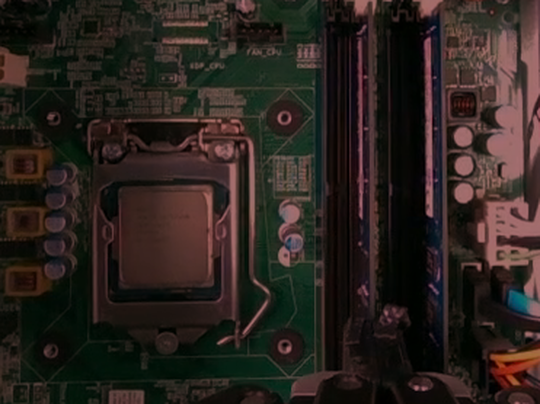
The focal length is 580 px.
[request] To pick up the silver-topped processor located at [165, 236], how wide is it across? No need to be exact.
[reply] 3 cm
